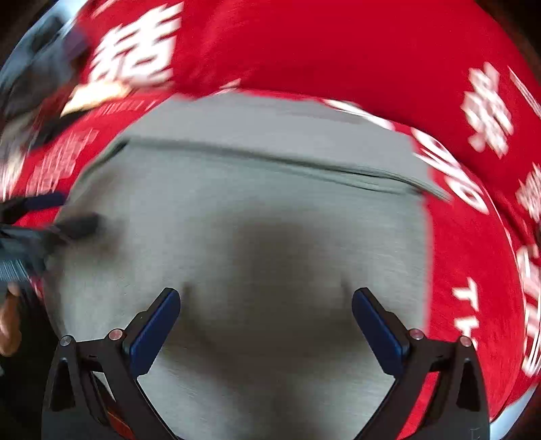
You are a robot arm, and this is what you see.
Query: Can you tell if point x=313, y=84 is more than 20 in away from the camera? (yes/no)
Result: No
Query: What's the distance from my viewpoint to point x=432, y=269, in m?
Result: Somewhere near 0.140 m.
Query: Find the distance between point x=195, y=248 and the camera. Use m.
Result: 0.151 m.
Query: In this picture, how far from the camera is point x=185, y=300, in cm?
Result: Its depth is about 12.9 cm.
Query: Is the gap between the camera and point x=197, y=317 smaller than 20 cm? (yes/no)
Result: Yes
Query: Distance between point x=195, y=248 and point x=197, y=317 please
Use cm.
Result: 5.2 cm or so.
